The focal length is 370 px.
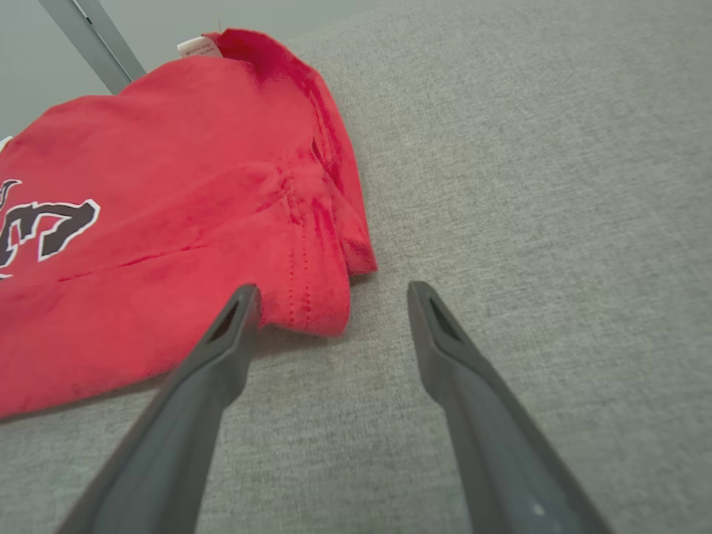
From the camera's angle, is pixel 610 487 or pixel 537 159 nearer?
pixel 610 487

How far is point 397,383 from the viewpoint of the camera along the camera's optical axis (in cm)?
11.3

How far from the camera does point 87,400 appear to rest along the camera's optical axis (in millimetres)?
130

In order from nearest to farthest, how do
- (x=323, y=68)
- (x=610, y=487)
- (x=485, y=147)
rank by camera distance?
(x=610, y=487) → (x=485, y=147) → (x=323, y=68)

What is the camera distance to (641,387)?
10.2 cm

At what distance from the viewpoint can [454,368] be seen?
0.08 metres

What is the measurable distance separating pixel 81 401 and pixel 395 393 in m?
0.12

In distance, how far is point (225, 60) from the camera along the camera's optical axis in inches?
8.98

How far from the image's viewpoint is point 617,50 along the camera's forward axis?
0.608ft

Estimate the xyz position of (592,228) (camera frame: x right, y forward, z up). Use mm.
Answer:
(80, 131, 13)

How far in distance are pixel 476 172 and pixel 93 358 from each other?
0.540 ft

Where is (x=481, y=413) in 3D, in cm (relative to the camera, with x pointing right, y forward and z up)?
(2.3, 7.1, -2.7)

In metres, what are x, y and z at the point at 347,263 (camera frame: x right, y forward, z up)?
(-0.003, 0.131, 0.001)

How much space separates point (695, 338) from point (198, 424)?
12.9 cm

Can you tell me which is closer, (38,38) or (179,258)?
(179,258)

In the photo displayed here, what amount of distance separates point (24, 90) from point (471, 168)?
77.1cm

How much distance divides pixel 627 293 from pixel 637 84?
11.0 centimetres

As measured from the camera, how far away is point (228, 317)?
92mm

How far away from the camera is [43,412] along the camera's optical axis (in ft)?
0.43

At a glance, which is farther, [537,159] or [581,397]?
[537,159]

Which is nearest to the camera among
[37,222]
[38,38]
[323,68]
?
[37,222]

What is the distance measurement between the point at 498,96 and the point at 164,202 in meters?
0.16

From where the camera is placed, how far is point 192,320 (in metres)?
0.12
